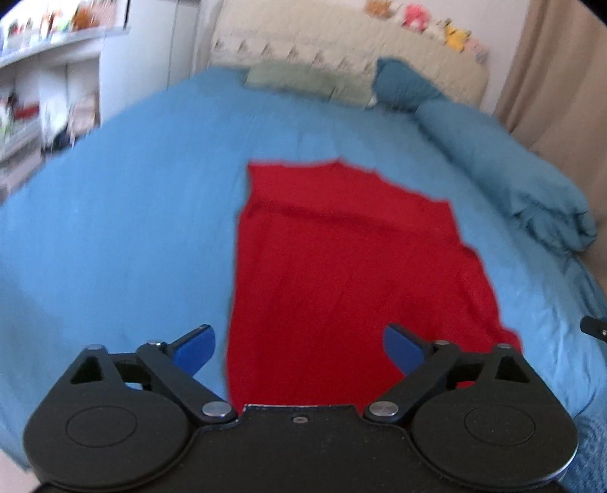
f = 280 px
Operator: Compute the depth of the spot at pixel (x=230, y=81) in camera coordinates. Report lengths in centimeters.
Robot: 110.6 cm
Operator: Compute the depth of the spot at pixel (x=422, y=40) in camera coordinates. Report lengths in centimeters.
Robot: 121.9 cm
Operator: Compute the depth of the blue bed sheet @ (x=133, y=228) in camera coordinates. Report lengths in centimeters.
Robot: 35.0 cm
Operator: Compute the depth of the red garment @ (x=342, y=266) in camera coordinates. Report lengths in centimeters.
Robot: 37.8 cm
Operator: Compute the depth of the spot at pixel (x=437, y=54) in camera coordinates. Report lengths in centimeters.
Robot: 126.6 cm
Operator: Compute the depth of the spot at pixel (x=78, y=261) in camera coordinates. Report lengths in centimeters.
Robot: 28.6 cm
